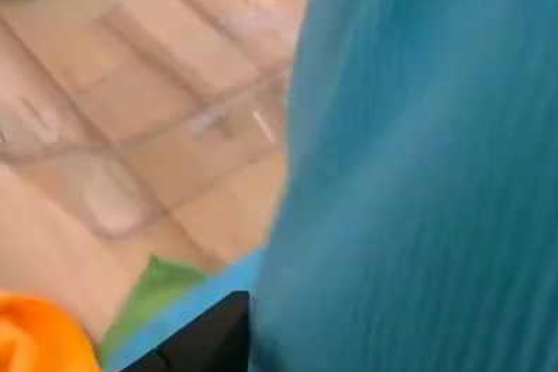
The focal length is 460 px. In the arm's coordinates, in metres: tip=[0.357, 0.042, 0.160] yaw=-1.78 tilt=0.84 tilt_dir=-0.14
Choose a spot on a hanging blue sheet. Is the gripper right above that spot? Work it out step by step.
Hanging blue sheet: pixel (476, 227)
Where the gripper would land: (331, 307)
Error right in the picture ≈ 0.021 m
Error up in the picture ≈ -0.003 m
Picture right, in the arm's axes = (cos(yaw), sin(yaw)) = (cos(-1.78), sin(-1.78)) = (-0.208, -0.978)
Picture up, in the arm's axes = (-sin(yaw), cos(yaw)) = (0.978, -0.208)
Move = error right × picture right + error up × picture up = 0.021 × (-0.208, -0.978) + (-0.003) × (0.978, -0.208) = (-0.007, -0.020) m
Goal = tip + move = (0.357, 0.042) + (-0.007, -0.020) = (0.350, 0.022) m
Distance to move = √((-0.007)² + (-0.020)²) = 0.021 m
Lined up (within 0.02 m)? 0.021 ≥ 0.02, so no
